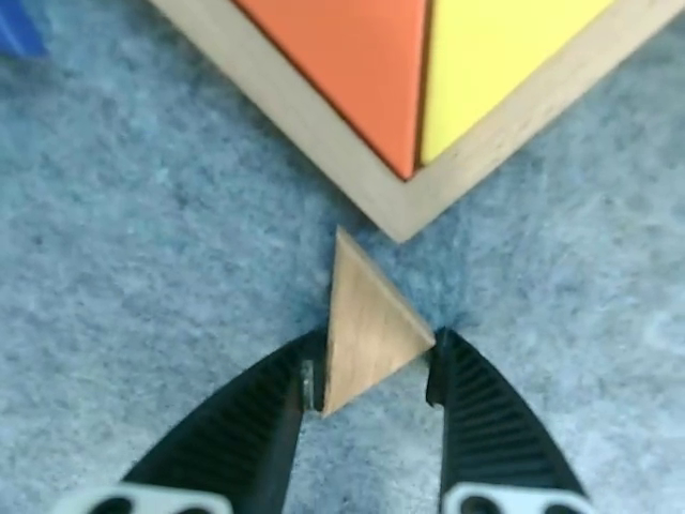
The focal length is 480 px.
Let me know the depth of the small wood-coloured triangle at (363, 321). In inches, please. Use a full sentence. Seen from the camera, the small wood-coloured triangle at (363, 321) lies at a depth of 4.2 inches.
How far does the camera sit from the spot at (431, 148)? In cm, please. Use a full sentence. The distance from the camera to the spot at (431, 148) is 8.8 centimetres.
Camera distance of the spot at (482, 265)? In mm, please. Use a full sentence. The estimated depth of the spot at (482, 265) from the camera is 108 millimetres.
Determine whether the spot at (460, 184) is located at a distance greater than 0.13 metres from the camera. no
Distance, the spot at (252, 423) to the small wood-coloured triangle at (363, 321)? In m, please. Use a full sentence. In the real scene, the spot at (252, 423) and the small wood-coloured triangle at (363, 321) are separated by 0.031 metres, point to point.
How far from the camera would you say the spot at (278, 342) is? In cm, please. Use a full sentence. The camera sees the spot at (278, 342) at a depth of 11.8 centimetres.
